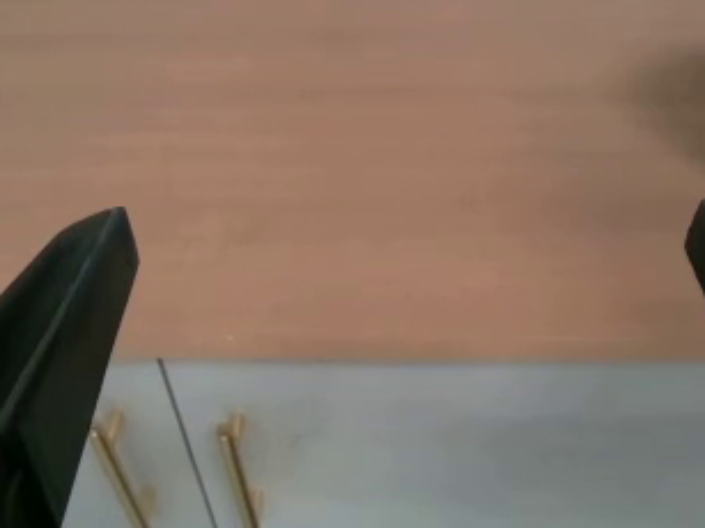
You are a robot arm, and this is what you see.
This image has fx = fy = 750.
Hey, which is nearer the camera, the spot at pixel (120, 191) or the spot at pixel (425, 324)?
The spot at pixel (425, 324)
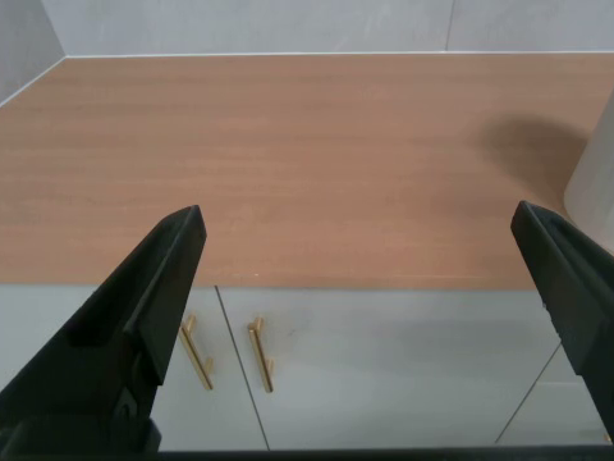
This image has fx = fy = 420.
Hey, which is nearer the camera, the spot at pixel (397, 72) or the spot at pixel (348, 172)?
The spot at pixel (348, 172)
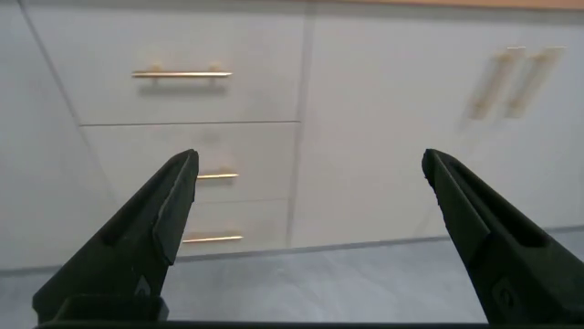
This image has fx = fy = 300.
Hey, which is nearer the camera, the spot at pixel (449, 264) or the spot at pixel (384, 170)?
The spot at pixel (384, 170)
